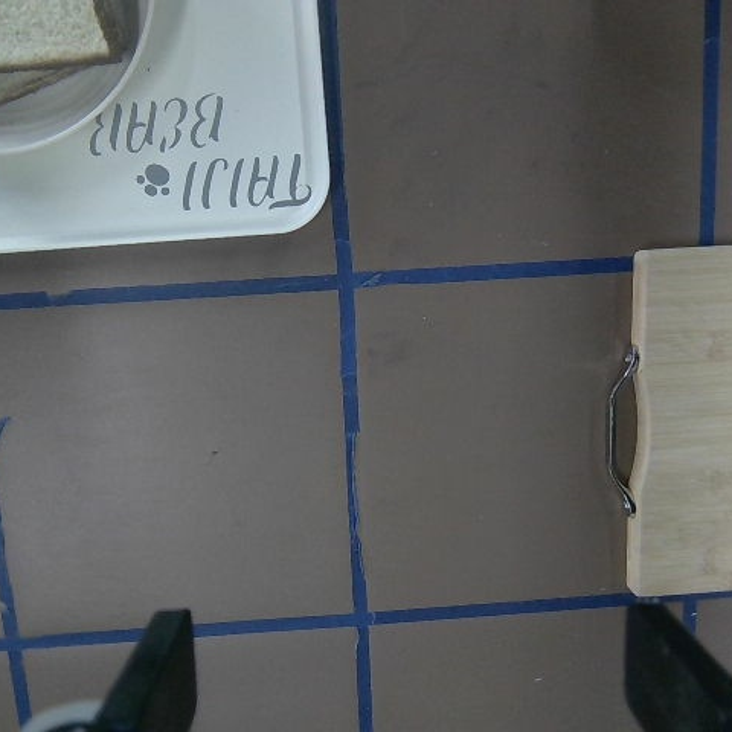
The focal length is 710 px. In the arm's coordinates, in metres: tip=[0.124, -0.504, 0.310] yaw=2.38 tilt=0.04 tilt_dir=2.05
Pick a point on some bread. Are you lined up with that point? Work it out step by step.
Bread: at (6, 29)
Where the gripper would land: (352, 394)
Error right in the picture ~ -0.187 m
Error up in the picture ~ 0.218 m
Picture right, in the arm's axes = (cos(yaw), sin(yaw)) = (cos(2.38), sin(2.38)) = (-0.724, 0.690)
Picture up, in the arm's axes = (-sin(yaw), cos(yaw)) = (-0.690, -0.724)
Move = error right * picture right + error up * picture up = -0.187 * (-0.724, 0.690) + 0.218 * (-0.690, -0.724) = (-0.015, -0.287) m
Target = tip + move = (0.124, -0.504) + (-0.015, -0.287) = (0.109, -0.791) m
Distance to move = sqrt((-0.015)**2 + (-0.287)**2) = 0.287 m
Lined up (within 0.02 m)? 0.287 >= 0.02, so no
